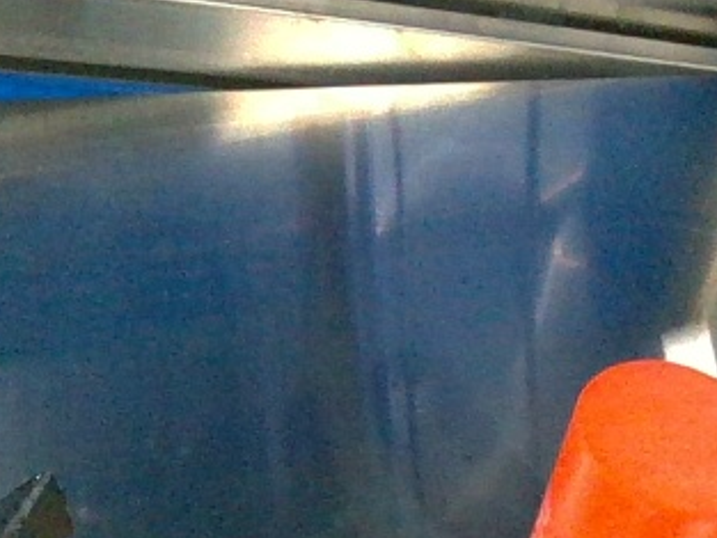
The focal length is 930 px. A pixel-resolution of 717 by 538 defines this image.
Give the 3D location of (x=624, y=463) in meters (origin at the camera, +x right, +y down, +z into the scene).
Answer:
(0.059, 0.043, 0.202)

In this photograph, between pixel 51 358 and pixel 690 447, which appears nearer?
pixel 690 447

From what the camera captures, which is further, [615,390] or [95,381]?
[95,381]

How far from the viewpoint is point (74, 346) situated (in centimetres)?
34.3

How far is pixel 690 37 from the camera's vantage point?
0.581 meters

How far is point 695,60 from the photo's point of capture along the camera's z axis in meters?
0.565

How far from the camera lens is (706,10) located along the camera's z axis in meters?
0.570

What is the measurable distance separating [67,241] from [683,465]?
10.96 inches

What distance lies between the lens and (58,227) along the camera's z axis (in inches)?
15.74

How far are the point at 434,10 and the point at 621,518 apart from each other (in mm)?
399

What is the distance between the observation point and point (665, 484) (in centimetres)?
19.9

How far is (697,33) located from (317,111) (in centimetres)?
25.7

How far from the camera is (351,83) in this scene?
1.733 ft

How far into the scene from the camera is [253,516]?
28.6 cm

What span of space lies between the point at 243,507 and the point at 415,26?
0.320 meters

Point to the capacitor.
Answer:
[644,527]

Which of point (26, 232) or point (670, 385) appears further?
point (26, 232)

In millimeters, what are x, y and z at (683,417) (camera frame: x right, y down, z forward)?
(76, 35, 213)
